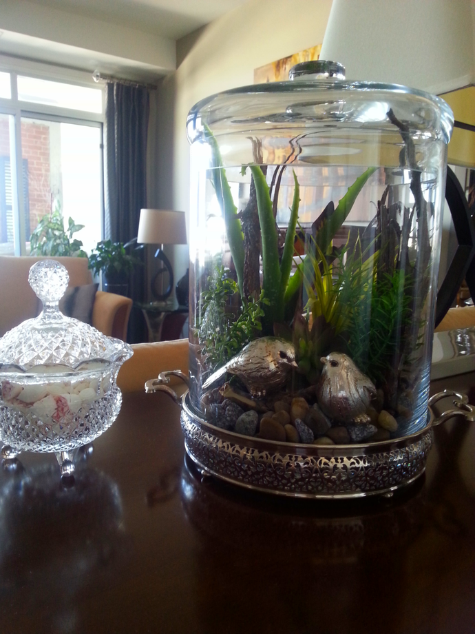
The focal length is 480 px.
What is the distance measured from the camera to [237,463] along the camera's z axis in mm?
445

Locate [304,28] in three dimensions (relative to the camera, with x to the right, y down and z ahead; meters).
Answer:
(0.37, -1.60, 2.67)

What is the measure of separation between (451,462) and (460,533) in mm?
152

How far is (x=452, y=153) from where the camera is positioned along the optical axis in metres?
0.87

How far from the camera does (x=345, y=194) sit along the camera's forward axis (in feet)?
1.58

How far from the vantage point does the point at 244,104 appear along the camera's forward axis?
45 centimetres

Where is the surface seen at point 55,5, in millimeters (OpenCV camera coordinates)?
(-1241, -2118, 3287)

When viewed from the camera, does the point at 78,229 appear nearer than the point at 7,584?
No

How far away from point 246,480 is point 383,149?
0.35 m

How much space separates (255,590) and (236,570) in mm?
24

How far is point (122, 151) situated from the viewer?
163 inches

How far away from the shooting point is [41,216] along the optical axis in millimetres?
4070

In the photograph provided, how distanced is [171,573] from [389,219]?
378 mm

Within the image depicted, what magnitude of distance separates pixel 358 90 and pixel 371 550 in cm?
39

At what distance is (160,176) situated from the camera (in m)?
4.34

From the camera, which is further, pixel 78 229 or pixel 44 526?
pixel 78 229

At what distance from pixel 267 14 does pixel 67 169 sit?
6.98 ft

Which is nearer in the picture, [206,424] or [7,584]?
[7,584]

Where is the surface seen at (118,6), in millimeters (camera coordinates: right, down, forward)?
(-808, -2099, 3264)

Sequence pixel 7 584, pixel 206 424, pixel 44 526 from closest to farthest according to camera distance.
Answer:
1. pixel 7 584
2. pixel 44 526
3. pixel 206 424

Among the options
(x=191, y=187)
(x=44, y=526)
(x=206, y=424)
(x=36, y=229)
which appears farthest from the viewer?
(x=36, y=229)

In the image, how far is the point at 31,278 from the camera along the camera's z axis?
54 centimetres

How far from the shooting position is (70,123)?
4086mm
